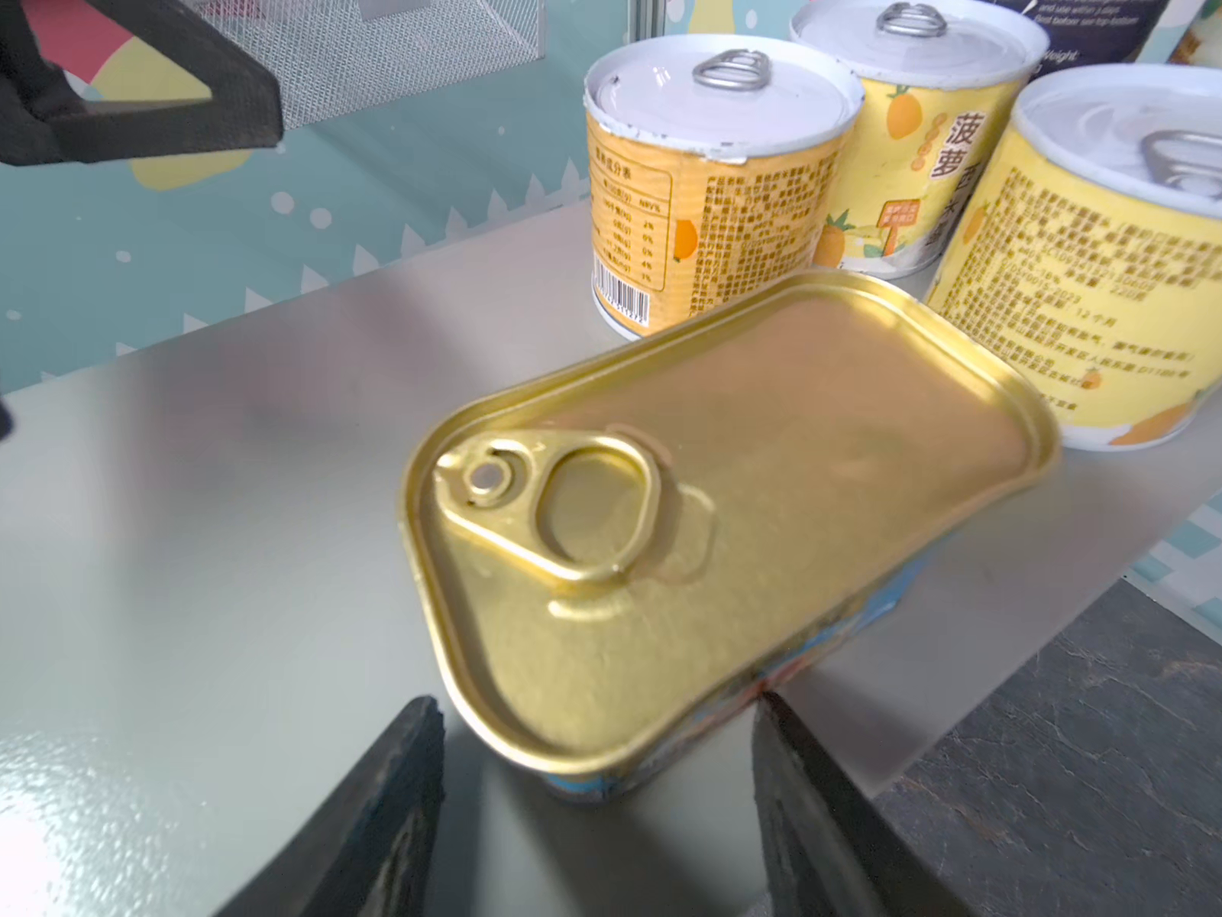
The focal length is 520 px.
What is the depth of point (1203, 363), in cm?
11.6
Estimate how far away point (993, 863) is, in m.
0.360
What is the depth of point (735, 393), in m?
0.093
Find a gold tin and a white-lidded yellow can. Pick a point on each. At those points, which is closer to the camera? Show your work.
Gold tin: pixel (663, 517), depth ≈ 7.5 cm
White-lidded yellow can: pixel (719, 116), depth ≈ 13.3 cm
Depths: 7.5 < 13.3
Closer: gold tin
